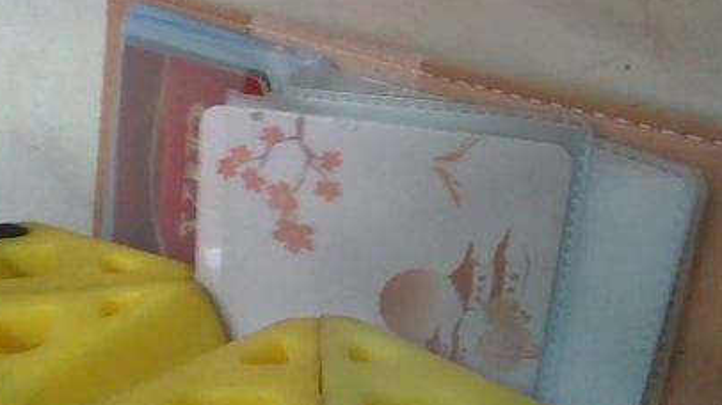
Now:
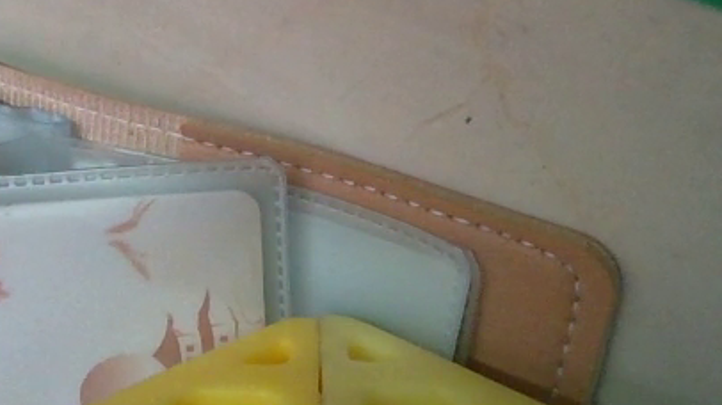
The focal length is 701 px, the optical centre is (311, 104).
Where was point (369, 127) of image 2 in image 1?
[538, 74]
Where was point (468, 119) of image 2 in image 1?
[626, 68]
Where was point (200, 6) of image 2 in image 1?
out of view
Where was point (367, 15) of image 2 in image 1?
out of view
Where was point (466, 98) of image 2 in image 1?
[627, 50]
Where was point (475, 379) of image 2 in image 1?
on the gripper
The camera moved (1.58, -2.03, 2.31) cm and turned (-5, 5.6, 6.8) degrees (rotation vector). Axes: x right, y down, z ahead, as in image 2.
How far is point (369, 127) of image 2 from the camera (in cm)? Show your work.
Match in image 1: (538, 74)
Lens distortion: small
Without the rotation = (538, 74) rotated by (5, -5.6, -6.8) degrees = (458, -8)
Disparity in y = -8 - 127 = -135 px
Pixels from centre = -8 - 104 = -112 px
Depth = (focal length · move down - pixels from centre · move ahead) / disparity = (701 · (-2.03) - (-112) · 2.31) / (-135) = (-1423.03 - (-258.72)) / (-135) = -1164.31 / (-135) = 8.6 cm
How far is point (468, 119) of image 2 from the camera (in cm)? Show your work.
Match in image 1: (626, 68)
Lens distortion: small
Without the rotation = (626, 68) rotated by (5, -5.6, -6.8) degrees = (540, -23)
Disparity in y = -23 - 119 = -142 px
Pixels from centre = -23 - 104 = -127 px
Depth = (focal length · move down - pixels from centre · move ahead) / disparity = (701 · (-2.03) - (-127) · 2.31) / (-142) = (-1423.03 - (-293.37)) / (-142) = -1129.66 / (-142) = 8.0 cm
